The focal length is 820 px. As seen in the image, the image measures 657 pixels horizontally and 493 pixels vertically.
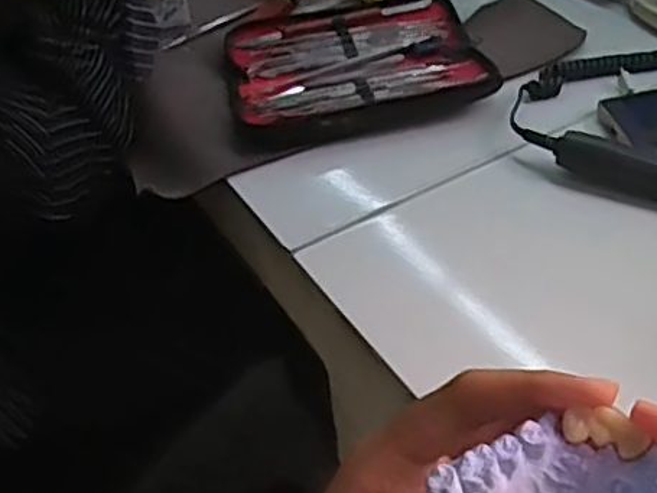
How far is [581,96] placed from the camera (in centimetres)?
60.4

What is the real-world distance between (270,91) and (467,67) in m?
0.152

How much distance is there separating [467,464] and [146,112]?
49.9 centimetres

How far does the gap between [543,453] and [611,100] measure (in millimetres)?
430

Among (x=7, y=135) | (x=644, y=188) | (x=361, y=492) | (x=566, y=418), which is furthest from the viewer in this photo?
(x=7, y=135)

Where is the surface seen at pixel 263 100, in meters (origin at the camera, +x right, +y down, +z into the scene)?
(-0.049, -0.110, 0.628)

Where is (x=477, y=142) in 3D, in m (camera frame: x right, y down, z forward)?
(0.109, -0.076, 0.595)

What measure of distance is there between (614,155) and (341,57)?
9.78 inches

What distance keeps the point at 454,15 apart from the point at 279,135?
0.675 feet

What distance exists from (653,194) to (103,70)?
409 millimetres

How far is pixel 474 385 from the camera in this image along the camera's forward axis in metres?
0.232

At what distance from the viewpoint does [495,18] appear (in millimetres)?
697

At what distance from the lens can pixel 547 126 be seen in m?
0.591

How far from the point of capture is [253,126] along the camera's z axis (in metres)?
0.603

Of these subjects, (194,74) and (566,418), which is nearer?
(566,418)

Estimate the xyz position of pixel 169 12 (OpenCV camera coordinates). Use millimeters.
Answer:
(-138, -204, 731)

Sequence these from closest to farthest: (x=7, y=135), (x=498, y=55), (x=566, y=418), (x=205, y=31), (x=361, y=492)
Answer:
(x=566, y=418), (x=361, y=492), (x=7, y=135), (x=498, y=55), (x=205, y=31)

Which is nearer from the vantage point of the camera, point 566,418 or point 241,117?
point 566,418

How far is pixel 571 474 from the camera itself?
0.213 metres

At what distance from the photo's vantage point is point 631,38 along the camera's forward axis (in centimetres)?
65.2

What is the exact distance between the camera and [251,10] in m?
0.741

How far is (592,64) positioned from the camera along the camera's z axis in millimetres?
615

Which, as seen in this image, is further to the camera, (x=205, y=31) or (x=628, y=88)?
(x=205, y=31)
